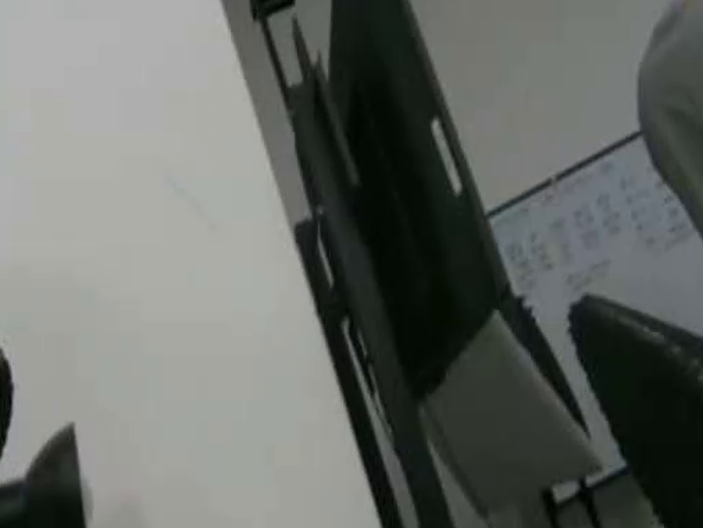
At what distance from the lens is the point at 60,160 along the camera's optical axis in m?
0.94

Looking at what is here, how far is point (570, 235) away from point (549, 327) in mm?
305

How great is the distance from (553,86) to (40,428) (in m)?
2.73

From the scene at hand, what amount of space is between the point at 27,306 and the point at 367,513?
0.51 metres

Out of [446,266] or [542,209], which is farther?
[542,209]

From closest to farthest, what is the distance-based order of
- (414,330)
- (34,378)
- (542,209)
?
(34,378)
(414,330)
(542,209)

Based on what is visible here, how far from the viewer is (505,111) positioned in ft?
10.26

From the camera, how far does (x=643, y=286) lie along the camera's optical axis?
2936mm

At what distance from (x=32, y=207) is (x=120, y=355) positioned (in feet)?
0.72

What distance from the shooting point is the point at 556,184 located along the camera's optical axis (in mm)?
3003

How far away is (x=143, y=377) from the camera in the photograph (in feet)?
2.88

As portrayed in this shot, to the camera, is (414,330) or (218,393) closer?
(218,393)

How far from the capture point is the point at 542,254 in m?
2.94

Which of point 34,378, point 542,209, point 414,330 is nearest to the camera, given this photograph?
point 34,378

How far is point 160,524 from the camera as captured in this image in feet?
2.75

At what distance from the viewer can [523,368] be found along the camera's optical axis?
1.86 metres

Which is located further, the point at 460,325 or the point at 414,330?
the point at 414,330

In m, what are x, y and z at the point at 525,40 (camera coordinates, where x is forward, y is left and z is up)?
(3.193, -0.751, 0.742)

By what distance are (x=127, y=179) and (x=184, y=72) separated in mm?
148

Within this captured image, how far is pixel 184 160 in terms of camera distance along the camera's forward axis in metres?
0.95

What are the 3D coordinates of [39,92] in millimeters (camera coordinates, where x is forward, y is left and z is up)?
(958, 470, 196)

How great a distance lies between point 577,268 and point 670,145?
1.61 meters

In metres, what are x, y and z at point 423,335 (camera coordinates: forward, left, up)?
(1.061, -0.103, -0.082)
